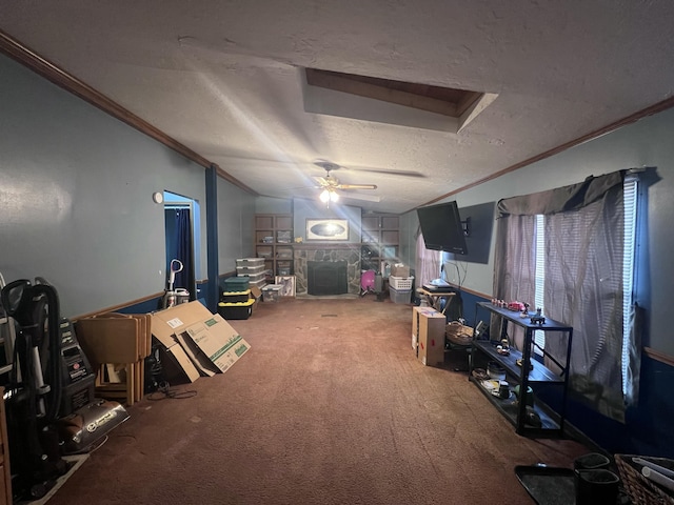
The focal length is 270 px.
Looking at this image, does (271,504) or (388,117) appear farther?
(388,117)

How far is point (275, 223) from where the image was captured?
7344mm

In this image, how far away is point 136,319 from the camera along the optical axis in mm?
2172

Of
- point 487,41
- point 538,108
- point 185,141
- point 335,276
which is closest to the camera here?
point 487,41

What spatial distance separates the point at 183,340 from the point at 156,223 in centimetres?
131

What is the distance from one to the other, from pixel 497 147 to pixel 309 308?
447cm

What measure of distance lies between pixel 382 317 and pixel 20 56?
16.4ft

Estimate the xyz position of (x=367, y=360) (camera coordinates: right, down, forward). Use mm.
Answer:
(346, 1244, 3164)

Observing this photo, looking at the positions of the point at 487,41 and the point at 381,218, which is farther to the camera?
the point at 381,218

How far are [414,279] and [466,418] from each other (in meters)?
4.39

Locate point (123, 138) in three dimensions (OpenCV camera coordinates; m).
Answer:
(-1.97, -1.06, 2.54)

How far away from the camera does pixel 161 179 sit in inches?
123

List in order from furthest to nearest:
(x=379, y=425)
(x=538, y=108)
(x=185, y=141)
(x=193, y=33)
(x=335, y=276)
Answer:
(x=335, y=276) > (x=185, y=141) > (x=379, y=425) > (x=538, y=108) > (x=193, y=33)

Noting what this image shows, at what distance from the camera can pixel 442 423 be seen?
2.07 metres

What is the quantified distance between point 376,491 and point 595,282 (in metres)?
1.86

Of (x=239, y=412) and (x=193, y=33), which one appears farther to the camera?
(x=239, y=412)

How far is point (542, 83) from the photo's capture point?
4.59ft

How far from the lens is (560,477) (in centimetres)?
161

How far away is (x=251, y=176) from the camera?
4.91 m

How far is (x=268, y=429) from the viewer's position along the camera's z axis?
1.98m

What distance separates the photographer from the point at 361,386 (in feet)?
8.51

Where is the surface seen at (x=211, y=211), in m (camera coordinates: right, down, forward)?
(-2.03, -0.66, 4.44)

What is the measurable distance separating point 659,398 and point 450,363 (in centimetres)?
174
